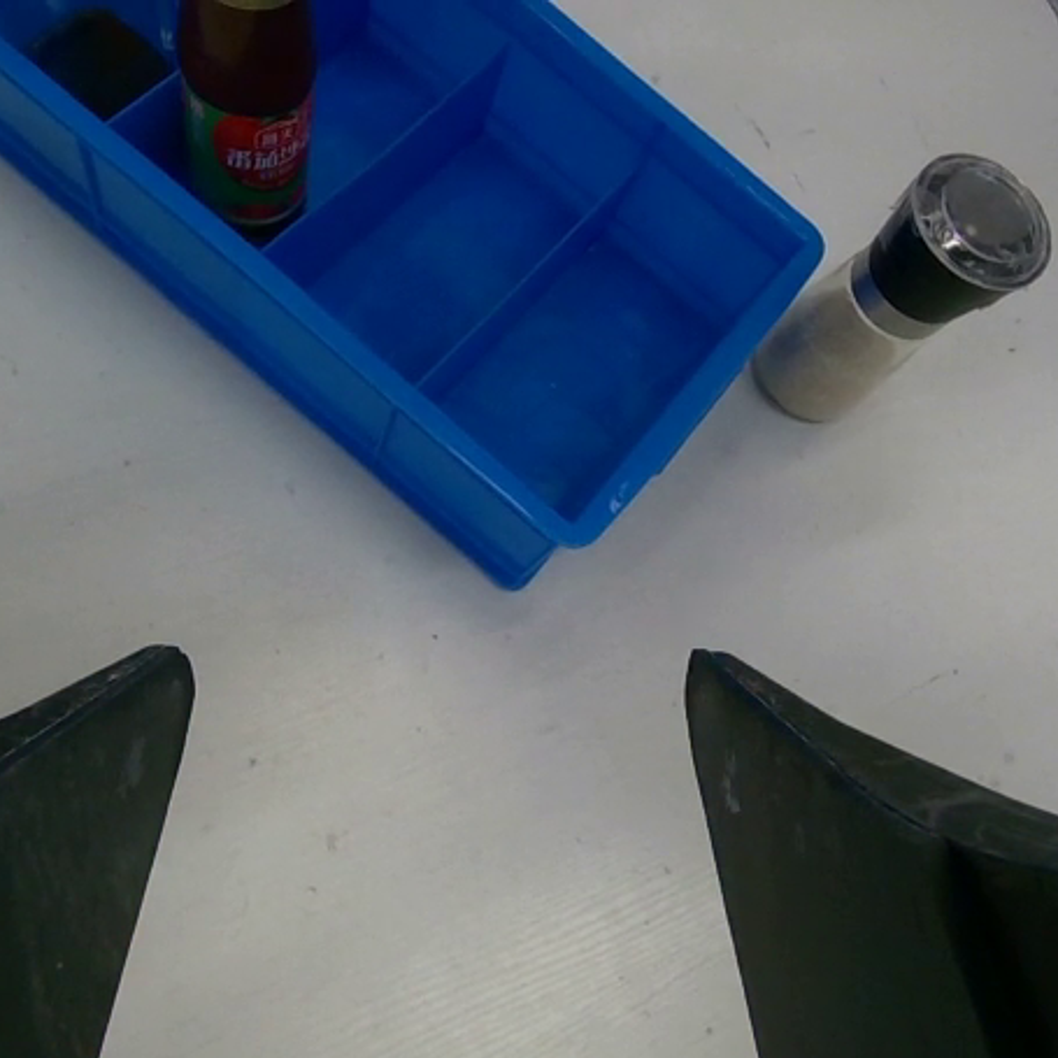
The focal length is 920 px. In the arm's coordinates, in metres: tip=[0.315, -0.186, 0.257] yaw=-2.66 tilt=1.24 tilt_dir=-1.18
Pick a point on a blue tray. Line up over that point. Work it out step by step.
Blue tray: pixel (542, 280)
Going straight down, the gripper lands at: (312, 802)
Gap right in the image: about 0.089 m
Gap up in the image: about 0.235 m
Image right, in the arm's axes = (cos(yaw), sin(yaw)) = (cos(-2.66), sin(-2.66)) = (-0.886, -0.463)
Image up, in the arm's axes = (-sin(yaw), cos(yaw)) = (0.463, -0.886)
Move = gap right * image right + gap up * image up = 0.089 * (-0.886, -0.463) + 0.235 * (0.463, -0.886) = (0.030, -0.249) m
Target = tip + move = (0.315, -0.186) + (0.030, -0.249) = (0.345, -0.435) m
Length of the move = sqrt(0.030^2 + (-0.249)^2) = 0.251 m
Already lined up (within 0.02 m)? 0.251 >= 0.02, so no
